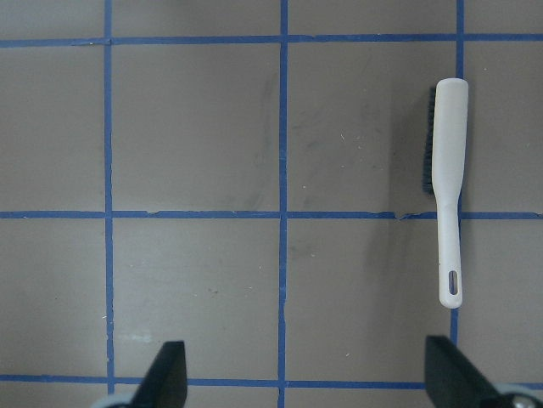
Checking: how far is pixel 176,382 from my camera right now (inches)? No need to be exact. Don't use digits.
Five inches.

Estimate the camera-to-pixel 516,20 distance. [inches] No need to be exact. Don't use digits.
Twenty inches.

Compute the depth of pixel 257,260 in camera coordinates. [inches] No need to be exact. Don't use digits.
Twenty-two inches.

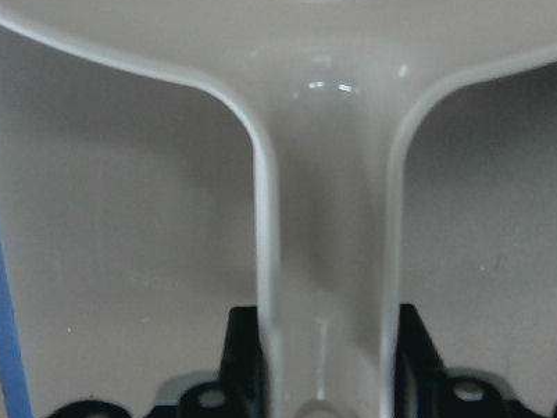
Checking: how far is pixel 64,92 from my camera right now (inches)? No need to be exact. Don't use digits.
Eight inches.

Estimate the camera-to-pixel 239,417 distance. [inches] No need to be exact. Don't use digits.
Four inches.

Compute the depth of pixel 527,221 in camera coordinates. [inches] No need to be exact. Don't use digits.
Nine inches.

